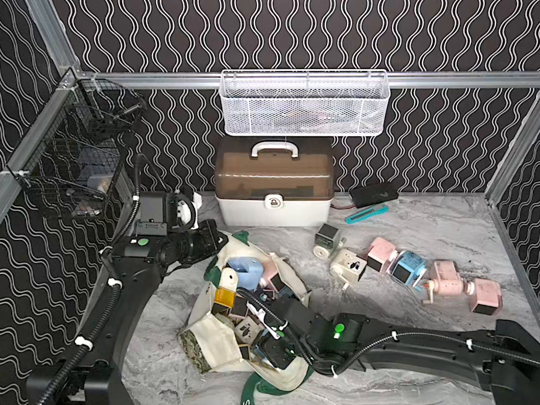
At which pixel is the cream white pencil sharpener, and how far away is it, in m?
(346, 266), 1.003 m
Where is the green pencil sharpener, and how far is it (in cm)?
(327, 238), 101.5 cm
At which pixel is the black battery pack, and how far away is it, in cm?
(368, 195), 120.1 cm
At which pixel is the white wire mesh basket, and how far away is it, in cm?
(331, 102), 103.5 cm
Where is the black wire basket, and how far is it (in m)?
(70, 167), 0.953 m
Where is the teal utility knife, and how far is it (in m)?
(362, 214), 1.170 m
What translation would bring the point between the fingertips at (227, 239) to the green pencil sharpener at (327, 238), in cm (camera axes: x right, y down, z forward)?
23.6, -0.1, 18.1
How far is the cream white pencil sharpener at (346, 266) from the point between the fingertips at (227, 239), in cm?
34.0
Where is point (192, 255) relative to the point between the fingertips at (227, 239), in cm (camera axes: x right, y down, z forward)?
-4.6, 2.8, -11.6
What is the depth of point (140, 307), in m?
0.535
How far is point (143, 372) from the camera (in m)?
0.874
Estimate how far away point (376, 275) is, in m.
1.036
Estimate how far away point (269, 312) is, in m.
0.581
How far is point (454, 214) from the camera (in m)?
1.182
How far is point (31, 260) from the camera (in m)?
0.805
